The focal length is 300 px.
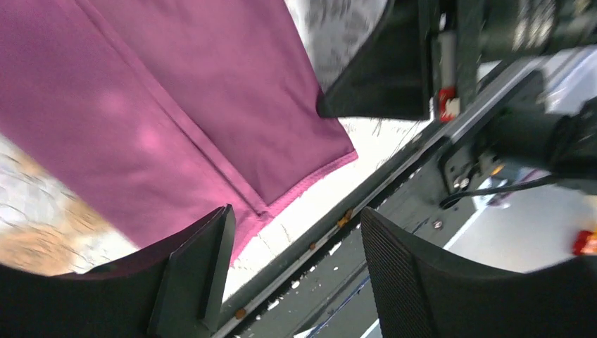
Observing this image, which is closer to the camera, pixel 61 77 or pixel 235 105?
pixel 61 77

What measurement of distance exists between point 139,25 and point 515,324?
0.669 ft

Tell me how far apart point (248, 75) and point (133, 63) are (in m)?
0.07

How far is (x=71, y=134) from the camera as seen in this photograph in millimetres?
165

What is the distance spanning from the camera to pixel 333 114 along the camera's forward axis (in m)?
0.22

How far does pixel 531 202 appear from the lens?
45.2cm

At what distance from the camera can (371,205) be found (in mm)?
293

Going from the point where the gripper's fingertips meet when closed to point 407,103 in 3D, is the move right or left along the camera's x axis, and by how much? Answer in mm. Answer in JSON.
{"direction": "right", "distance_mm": 70}

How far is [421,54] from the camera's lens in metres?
0.17

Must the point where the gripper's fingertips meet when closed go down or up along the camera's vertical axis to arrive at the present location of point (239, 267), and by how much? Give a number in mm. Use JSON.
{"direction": "down", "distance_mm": 56}

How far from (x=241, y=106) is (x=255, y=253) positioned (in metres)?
0.12

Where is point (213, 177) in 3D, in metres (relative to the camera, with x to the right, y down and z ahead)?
(-0.060, 0.003, 0.210)

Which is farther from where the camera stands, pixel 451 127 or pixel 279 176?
pixel 451 127

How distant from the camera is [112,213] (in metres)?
0.18

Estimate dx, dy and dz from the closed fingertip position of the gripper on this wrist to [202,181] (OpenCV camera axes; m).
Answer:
(-0.065, -0.013, 0.058)

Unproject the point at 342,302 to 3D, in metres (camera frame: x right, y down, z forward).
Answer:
(0.042, 0.130, 0.300)

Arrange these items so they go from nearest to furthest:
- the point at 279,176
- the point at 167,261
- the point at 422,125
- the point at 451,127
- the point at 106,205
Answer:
the point at 167,261, the point at 106,205, the point at 279,176, the point at 422,125, the point at 451,127

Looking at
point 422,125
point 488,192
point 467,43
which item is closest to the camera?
point 467,43

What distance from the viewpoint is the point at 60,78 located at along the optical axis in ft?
0.52

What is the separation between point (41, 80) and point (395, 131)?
25.8cm

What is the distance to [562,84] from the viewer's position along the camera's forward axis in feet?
1.34

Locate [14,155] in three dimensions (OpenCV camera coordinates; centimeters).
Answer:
(-14.9, -0.9, 15.6)

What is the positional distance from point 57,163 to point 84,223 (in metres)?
0.04

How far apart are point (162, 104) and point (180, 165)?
0.131 feet

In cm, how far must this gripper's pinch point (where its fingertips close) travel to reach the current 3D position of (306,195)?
10.3

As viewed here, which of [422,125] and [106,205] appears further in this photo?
[422,125]

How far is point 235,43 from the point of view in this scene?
0.20m
